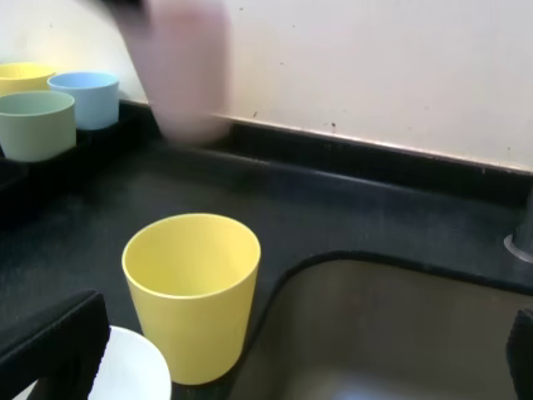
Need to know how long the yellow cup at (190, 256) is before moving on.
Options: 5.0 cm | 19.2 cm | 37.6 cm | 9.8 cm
9.8 cm
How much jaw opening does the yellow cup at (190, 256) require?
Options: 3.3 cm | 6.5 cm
6.5 cm
